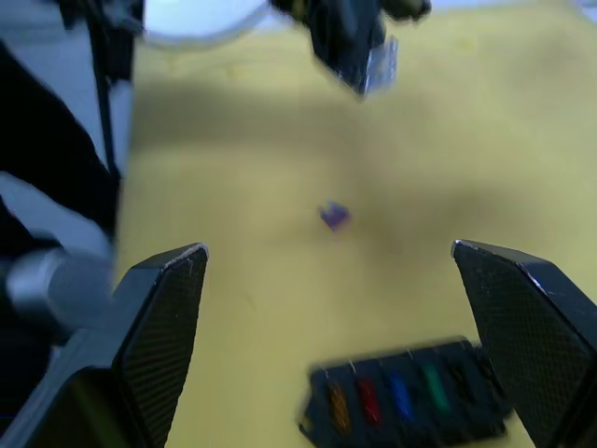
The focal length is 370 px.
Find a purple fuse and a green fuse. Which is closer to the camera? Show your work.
Purple fuse: at (334, 215), depth ≈ 25.4 cm
Green fuse: at (434, 382), depth ≈ 17.1 cm
Depths: 17.1 < 25.4
Answer: green fuse
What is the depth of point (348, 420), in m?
0.163
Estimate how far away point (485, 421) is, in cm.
16.4
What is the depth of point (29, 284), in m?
0.337
